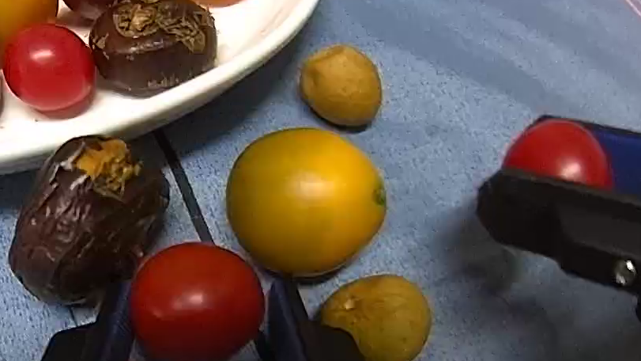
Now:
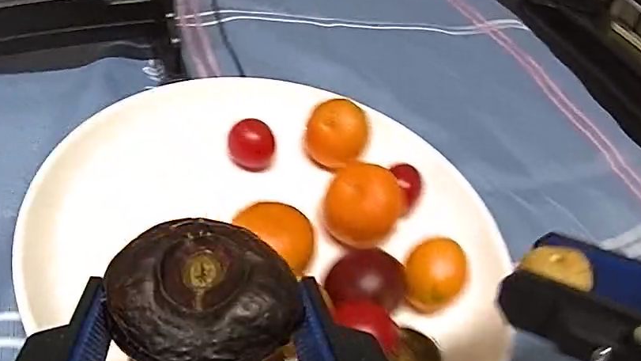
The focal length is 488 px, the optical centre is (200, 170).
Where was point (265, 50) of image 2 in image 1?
out of view
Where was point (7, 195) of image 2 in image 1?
out of view
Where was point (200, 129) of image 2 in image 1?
out of view
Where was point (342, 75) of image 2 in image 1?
out of view
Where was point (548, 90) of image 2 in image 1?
out of view
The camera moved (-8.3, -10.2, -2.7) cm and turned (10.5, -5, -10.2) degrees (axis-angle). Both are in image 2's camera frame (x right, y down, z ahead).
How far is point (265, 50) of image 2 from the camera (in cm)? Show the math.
In image 1: out of view, so can't triangulate
Depth by eye ≈ 41.6 cm
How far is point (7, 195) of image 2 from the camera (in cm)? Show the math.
In image 1: out of view, so can't triangulate
Depth by eye ≈ 28.2 cm
